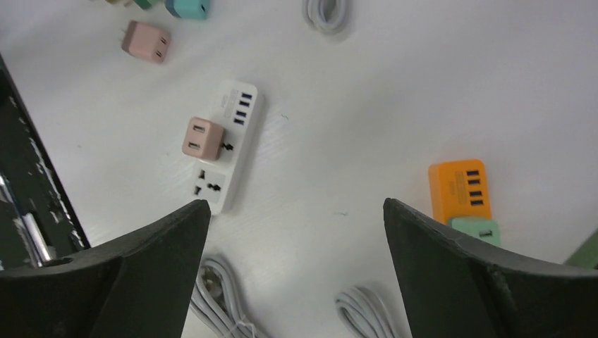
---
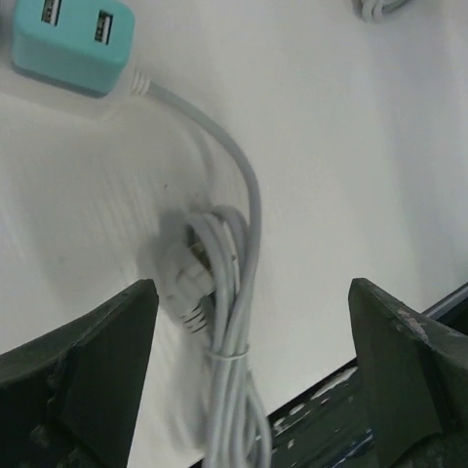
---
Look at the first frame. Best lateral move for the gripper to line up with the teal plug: right.
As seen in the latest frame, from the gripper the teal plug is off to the left.
